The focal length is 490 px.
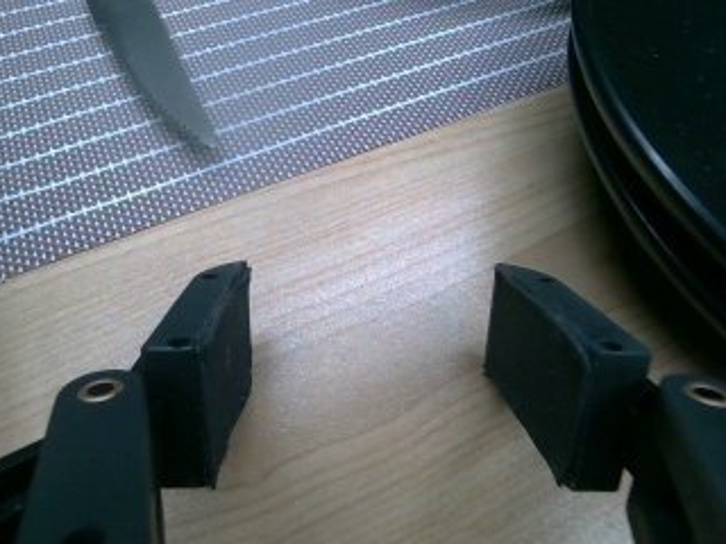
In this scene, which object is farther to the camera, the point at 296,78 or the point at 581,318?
the point at 296,78

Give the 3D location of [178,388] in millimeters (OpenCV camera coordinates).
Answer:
(-25, 16, 66)

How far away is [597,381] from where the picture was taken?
0.223ft

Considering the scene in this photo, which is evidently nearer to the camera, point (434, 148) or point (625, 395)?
point (625, 395)

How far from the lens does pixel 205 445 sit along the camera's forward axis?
67 millimetres

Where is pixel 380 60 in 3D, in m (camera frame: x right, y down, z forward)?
(0.005, -0.069, 0.162)

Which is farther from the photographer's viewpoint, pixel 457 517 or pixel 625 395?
pixel 457 517

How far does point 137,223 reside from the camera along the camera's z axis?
4.82 inches

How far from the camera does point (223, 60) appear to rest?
0.16 m

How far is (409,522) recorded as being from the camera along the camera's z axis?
3.69 inches

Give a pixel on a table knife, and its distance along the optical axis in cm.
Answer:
[150, 69], 14.9 cm

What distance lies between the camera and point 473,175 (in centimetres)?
13.9

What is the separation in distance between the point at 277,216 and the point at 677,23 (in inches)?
4.76

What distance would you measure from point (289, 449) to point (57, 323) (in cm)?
6.1

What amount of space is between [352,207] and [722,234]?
7.7cm

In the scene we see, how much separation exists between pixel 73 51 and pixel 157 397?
144 mm

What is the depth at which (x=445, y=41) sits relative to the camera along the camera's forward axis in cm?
16.9

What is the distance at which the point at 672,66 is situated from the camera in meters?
0.13
